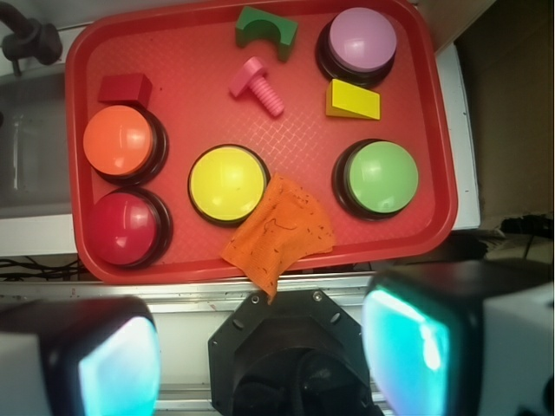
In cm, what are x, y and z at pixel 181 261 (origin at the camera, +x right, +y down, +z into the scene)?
(-8.4, 5.0, 29.1)

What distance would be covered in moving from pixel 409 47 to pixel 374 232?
21.6 centimetres

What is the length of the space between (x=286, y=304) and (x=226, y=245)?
0.08 meters

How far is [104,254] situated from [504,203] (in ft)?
1.30

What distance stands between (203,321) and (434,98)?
0.34 meters

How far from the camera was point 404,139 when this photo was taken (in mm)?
304

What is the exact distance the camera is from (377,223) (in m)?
0.30

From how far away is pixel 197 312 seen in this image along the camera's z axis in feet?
0.95

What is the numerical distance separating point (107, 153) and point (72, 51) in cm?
14.0

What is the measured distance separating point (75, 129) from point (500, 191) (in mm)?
449

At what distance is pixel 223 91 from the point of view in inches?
11.94

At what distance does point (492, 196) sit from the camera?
29.1 centimetres

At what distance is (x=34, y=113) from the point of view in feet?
0.99

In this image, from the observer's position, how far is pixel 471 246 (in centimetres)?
30.9

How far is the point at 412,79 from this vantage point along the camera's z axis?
30.9cm

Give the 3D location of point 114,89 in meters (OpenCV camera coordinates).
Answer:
(-0.155, -0.128, 0.288)

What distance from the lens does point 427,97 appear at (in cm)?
30.1

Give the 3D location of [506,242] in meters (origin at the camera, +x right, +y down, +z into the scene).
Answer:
(0.251, 0.031, 0.276)
